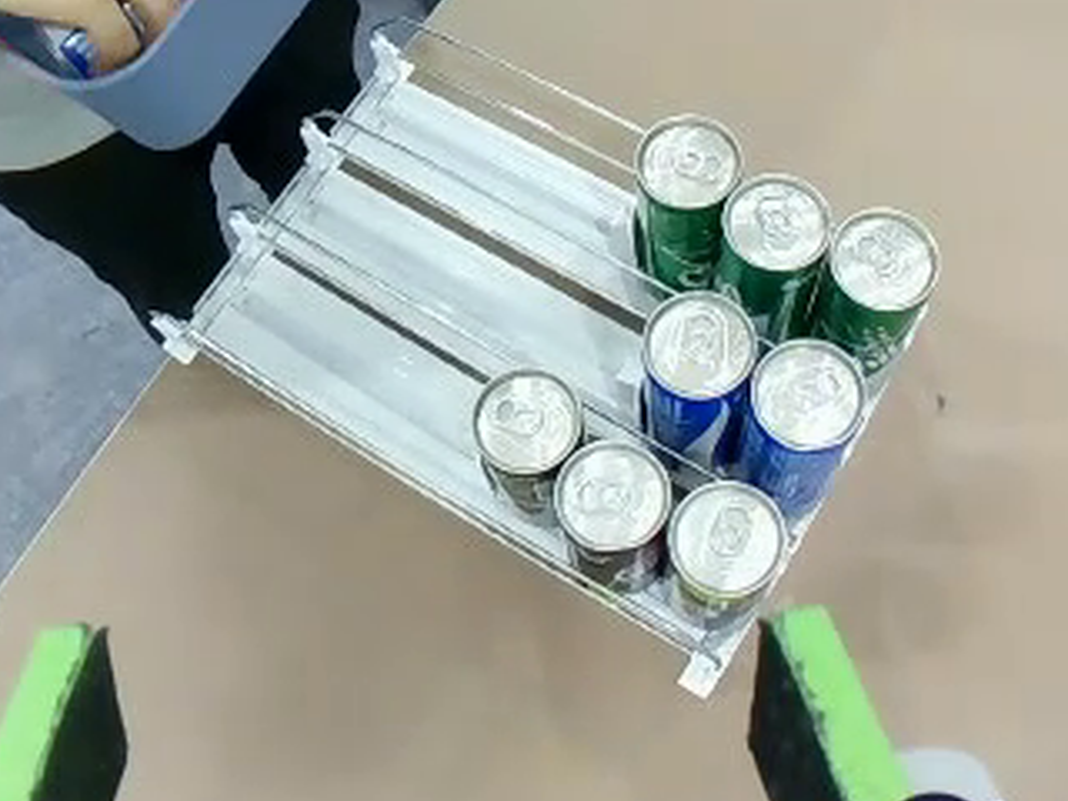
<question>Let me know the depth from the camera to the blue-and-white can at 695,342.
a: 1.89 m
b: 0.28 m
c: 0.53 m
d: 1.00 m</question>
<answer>c</answer>
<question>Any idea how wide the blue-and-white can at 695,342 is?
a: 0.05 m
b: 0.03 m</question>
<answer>a</answer>
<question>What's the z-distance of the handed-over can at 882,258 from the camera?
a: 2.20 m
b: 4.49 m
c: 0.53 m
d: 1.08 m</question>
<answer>c</answer>
